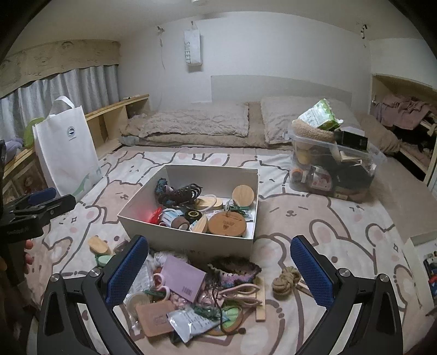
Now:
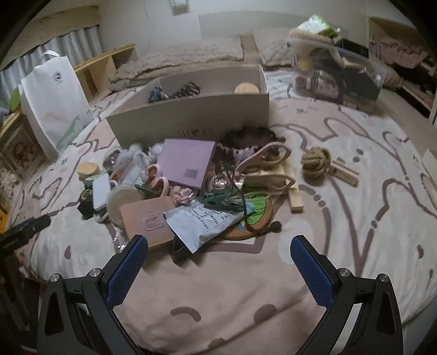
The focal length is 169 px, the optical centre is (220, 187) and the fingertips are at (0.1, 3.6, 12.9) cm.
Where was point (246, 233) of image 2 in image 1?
[221, 333]
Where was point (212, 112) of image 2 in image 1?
[206, 244]
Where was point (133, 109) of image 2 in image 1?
[143, 223]
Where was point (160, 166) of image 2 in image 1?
[163, 276]
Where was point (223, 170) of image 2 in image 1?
[211, 287]
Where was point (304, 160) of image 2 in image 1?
[274, 285]
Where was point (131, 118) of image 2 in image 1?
[140, 227]
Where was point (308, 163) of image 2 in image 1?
[276, 288]
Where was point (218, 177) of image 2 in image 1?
[206, 296]
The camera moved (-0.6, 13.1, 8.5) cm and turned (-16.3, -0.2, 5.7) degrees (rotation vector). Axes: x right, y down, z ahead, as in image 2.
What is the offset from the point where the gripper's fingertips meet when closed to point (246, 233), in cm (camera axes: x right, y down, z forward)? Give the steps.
In image 1: (221, 333)
Lens distortion: too large to triangulate
Depth by eye: about 19.3 cm
Right of the camera: about 3.2 cm
Down from the camera: about 5.4 cm
From the fingertips = (right, down, depth) - fingertips = (3.2, 5.4, 19.3) - (0.1, 3.6, 12.9) = (3.1, 1.8, 6.4) cm
Between the fingers? no
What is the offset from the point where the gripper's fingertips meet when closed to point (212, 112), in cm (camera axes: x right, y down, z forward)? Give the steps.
In image 1: (206, 244)
Lens distortion: too large to triangulate
Depth by eye: about 23.4 cm
Right of the camera: about -1.2 cm
Down from the camera: about -11.2 cm
From the fingertips = (right, down, depth) - fingertips = (-1.2, -11.2, 23.4) - (0.1, 3.6, 12.9) = (-1.3, -14.8, 10.5) cm
Between the fingers? no
